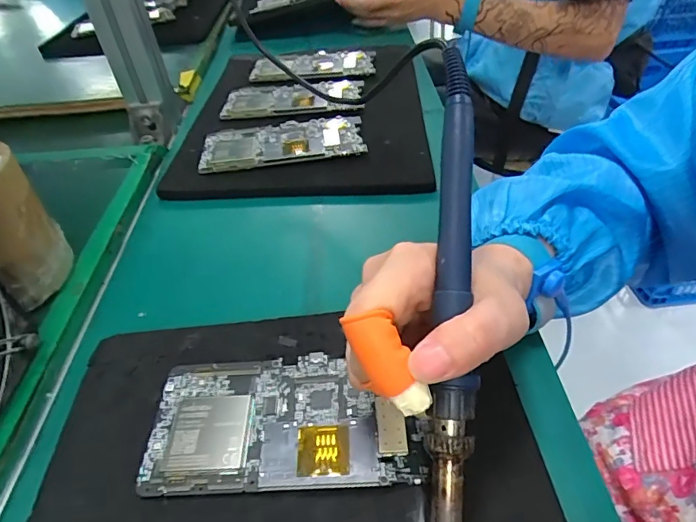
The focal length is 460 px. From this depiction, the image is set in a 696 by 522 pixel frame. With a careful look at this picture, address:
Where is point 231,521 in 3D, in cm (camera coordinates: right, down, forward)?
(-5.4, 12.0, 21.4)

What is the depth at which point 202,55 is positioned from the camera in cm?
69.0

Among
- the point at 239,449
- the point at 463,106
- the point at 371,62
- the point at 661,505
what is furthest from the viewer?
the point at 371,62

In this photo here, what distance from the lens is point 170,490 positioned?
0.221m

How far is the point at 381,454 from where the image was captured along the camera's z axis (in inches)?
8.93

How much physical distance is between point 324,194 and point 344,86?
0.177 metres

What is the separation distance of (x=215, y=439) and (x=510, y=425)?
150 mm

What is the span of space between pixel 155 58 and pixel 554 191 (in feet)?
1.370

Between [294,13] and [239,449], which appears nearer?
[239,449]

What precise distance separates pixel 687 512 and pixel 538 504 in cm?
11.9

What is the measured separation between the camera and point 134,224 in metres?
0.391

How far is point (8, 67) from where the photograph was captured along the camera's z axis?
1.109m

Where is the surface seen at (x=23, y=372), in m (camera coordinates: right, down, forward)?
(-0.192, 0.066, 0.275)

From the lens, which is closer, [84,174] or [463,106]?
[463,106]

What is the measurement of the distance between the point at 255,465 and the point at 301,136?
31.7 centimetres

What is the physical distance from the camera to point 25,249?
0.967 feet

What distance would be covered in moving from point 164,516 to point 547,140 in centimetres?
88.9

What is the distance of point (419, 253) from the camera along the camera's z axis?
20.3 cm

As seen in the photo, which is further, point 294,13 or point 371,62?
point 294,13

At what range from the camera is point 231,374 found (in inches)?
10.53

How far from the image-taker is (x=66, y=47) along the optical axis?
69.4 cm

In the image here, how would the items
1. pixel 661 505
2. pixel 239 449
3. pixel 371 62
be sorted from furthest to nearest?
pixel 371 62 > pixel 661 505 > pixel 239 449

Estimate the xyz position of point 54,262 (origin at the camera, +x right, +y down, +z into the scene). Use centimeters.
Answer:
(-19.8, 0.1, 31.3)
